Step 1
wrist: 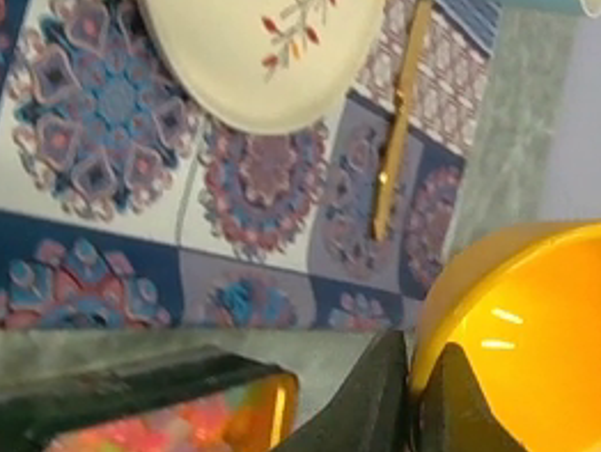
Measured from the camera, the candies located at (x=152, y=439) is 48 cm away.
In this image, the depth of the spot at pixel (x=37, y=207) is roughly 41 cm.
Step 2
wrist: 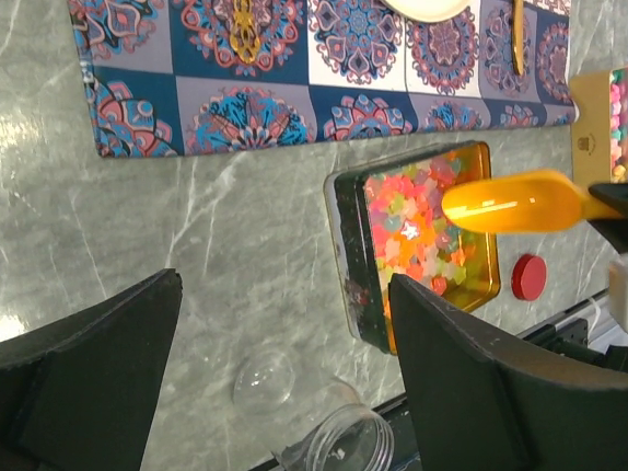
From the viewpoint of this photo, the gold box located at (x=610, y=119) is 58 cm away.
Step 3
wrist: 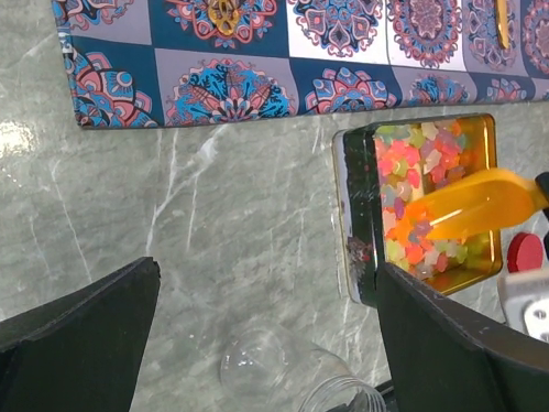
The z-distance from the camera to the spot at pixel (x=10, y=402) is 7 cm.
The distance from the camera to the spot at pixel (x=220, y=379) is 35 cm.
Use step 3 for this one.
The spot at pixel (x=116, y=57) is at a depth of 30 cm.
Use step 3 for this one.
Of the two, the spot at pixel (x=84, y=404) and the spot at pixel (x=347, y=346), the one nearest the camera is the spot at pixel (x=84, y=404).
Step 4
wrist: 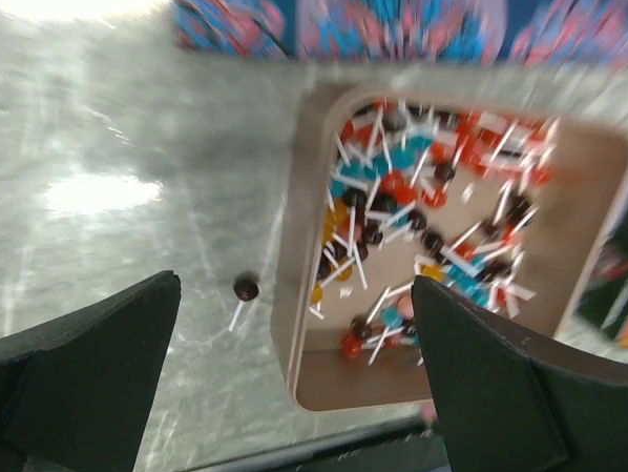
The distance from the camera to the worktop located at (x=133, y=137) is 21 cm.
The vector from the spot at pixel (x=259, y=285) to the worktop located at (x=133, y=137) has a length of 12 cm.
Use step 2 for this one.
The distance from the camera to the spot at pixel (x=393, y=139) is 43 cm.
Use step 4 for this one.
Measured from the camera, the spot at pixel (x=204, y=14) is 19 cm away.
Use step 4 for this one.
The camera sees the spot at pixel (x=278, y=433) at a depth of 33 cm.
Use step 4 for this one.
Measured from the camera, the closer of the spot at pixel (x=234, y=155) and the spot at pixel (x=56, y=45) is the spot at pixel (x=56, y=45).
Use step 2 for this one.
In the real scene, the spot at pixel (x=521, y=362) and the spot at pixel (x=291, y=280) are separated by 32 cm, point to point.
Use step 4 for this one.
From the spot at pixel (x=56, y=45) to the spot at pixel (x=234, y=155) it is 9 cm.
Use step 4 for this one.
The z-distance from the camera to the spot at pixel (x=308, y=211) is 20 cm.
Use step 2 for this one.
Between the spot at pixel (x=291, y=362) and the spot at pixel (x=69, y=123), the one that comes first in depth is the spot at pixel (x=69, y=123).
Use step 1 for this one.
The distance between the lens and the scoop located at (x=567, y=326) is 17 cm.
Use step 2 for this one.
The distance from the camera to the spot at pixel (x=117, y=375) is 10 cm.
